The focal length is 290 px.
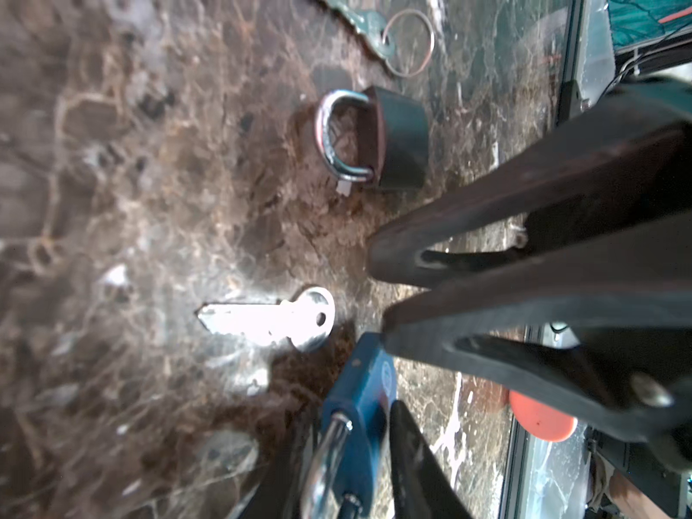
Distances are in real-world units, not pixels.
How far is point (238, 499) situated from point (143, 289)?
62 mm

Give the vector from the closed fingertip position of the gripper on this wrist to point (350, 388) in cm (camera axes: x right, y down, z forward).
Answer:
(0.1, -1.4, -1.3)

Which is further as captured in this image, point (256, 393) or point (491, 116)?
point (491, 116)

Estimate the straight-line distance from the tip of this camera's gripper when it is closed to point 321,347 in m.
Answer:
0.023

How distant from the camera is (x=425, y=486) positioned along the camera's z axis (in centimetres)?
6.2

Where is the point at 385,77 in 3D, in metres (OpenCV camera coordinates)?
(0.015, -0.067, 0.112)

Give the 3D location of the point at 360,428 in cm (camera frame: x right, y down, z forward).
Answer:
(0.4, 4.2, 7.8)

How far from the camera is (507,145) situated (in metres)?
0.198

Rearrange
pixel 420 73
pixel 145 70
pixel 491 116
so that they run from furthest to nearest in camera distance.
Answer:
1. pixel 491 116
2. pixel 420 73
3. pixel 145 70

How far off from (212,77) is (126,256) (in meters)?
0.044

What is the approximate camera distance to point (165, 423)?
71 millimetres

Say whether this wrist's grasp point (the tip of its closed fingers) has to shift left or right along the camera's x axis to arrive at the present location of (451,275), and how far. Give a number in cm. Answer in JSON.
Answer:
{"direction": "right", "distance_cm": 3.3}

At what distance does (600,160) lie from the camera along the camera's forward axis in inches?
2.67

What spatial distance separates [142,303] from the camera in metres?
0.065

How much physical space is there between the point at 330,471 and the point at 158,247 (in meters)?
0.064

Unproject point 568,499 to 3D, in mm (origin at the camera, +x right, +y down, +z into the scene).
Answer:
(321, 323, 427)

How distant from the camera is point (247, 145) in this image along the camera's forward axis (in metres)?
0.078

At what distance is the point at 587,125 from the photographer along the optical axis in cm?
7.4

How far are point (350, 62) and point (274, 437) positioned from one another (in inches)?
4.63

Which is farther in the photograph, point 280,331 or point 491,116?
point 491,116

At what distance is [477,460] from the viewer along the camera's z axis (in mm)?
202

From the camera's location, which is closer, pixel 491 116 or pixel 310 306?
pixel 310 306

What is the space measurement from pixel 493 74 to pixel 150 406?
0.222m

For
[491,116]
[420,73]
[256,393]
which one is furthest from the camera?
[491,116]

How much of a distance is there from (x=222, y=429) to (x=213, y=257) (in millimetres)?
43

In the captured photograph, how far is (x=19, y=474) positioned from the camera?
0.055 m

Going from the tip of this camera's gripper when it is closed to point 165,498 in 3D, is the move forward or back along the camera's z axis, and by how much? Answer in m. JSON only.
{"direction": "back", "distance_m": 0.023}
